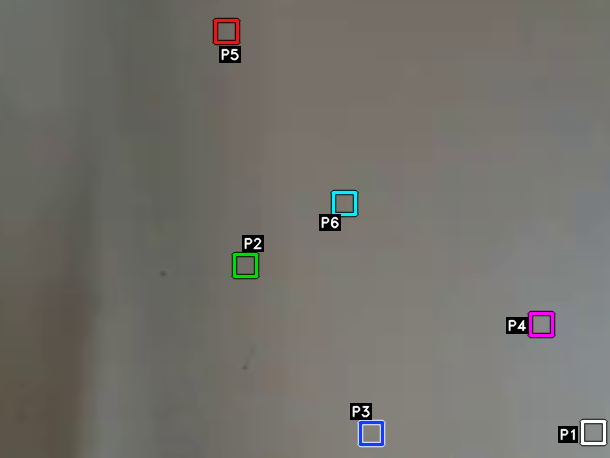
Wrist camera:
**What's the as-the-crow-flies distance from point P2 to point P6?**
9.4 centimeters.

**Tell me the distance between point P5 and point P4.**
34.3 centimeters.

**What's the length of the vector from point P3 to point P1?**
17.7 centimeters.

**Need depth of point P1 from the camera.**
55.8 centimeters.

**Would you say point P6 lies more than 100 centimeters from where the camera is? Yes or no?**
No.

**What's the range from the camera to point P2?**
56.1 centimeters.

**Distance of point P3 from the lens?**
56.5 centimeters.

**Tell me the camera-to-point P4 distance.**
55.5 centimeters.

